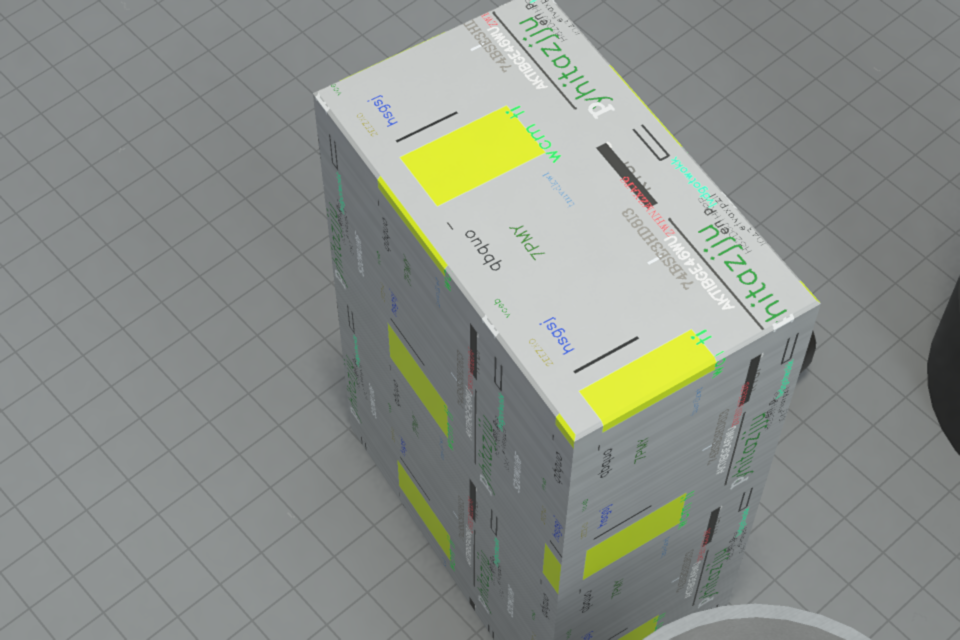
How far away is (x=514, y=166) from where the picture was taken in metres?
0.37

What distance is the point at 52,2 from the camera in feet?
1.96

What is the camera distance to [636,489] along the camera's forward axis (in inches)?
14.62

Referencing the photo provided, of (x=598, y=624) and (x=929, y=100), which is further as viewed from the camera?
(x=929, y=100)

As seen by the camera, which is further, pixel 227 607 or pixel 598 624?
pixel 227 607

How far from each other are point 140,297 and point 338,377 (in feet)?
0.22

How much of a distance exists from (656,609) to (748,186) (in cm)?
16.7

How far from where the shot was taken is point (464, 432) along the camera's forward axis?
40.0 centimetres

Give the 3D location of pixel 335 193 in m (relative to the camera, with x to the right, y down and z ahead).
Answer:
(-0.033, -0.029, 0.402)

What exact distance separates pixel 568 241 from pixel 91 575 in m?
0.20

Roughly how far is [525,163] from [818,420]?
0.580ft

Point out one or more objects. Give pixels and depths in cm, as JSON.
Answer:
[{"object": "box", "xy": [553, 328], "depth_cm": 34.7}]

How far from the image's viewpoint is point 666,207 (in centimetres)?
36.3

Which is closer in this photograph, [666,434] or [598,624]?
[666,434]

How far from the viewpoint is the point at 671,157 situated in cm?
37.0

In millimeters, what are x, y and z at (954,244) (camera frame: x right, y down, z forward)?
(148, -24, 543)

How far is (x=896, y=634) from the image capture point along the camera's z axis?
472 millimetres

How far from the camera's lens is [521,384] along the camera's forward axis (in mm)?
346
